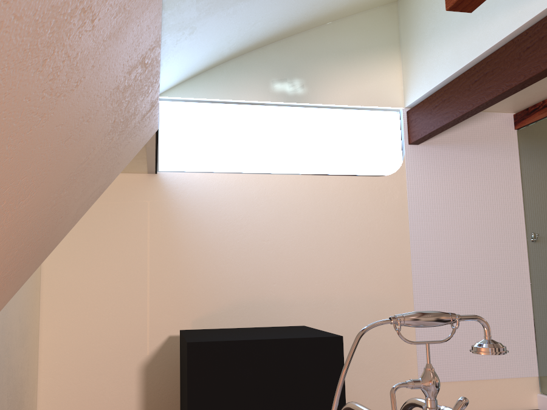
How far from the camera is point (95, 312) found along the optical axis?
3.80 m

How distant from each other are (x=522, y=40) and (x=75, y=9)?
10.3 feet

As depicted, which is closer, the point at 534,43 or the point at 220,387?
the point at 220,387

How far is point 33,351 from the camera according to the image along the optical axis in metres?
3.51

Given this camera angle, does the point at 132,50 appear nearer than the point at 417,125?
Yes

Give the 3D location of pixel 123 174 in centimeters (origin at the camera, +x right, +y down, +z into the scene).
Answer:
(-112, -23, 400)

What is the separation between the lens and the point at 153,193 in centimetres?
402

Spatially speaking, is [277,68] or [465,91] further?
[277,68]

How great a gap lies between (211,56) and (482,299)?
2.92 metres

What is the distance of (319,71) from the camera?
4.52 meters

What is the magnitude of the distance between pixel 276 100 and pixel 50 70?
12.3ft

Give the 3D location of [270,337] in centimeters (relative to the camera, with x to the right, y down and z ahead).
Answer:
(-2, 75, 302)

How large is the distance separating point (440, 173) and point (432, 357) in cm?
151

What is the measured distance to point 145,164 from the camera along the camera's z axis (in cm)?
373

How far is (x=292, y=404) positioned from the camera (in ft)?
9.56

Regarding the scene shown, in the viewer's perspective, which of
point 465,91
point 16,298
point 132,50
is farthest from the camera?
point 465,91

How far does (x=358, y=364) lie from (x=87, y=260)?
7.21 feet

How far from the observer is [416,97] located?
442 centimetres

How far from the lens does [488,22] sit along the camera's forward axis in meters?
3.53

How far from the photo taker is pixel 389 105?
4.59 meters

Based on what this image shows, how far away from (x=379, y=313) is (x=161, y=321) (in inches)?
66.8

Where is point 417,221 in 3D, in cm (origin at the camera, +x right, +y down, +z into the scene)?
(118, 14, 444)

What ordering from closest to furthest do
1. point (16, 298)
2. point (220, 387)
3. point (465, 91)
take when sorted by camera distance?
point (220, 387) < point (16, 298) < point (465, 91)
